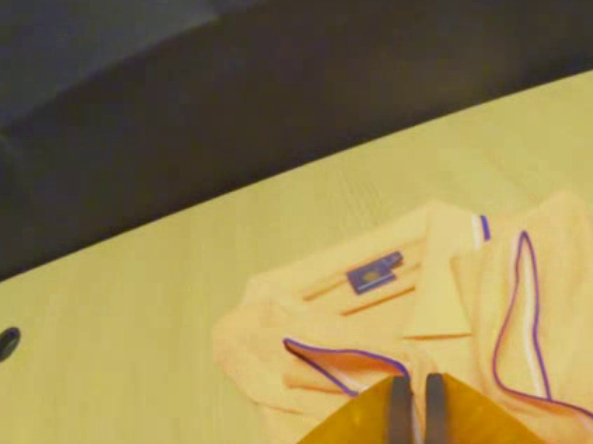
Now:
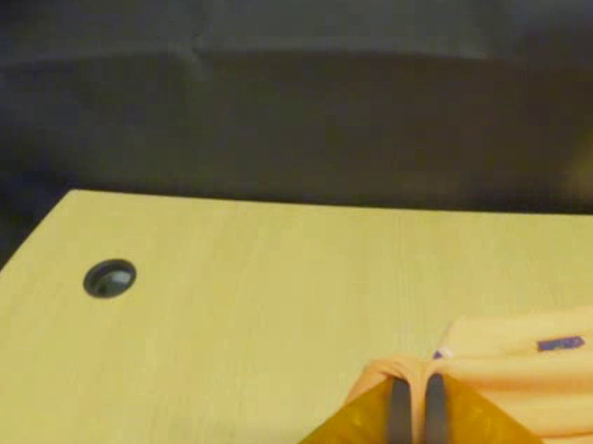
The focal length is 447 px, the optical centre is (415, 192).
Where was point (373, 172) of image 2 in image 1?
[182, 170]
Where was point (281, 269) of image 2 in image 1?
[121, 288]
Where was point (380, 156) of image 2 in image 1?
[178, 151]
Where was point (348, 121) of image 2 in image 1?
[134, 131]
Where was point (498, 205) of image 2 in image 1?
[320, 154]
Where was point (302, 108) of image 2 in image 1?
[94, 137]
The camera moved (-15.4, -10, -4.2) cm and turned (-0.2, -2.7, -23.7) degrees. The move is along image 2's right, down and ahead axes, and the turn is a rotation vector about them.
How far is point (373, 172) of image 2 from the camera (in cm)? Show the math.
In image 1: (182, 170)
Lens distortion: too large to triangulate
Estimated depth ≈ 49.3 cm
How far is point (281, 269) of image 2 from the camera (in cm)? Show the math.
In image 1: (121, 288)
Lens distortion: too large to triangulate
Estimated depth ≈ 41.1 cm
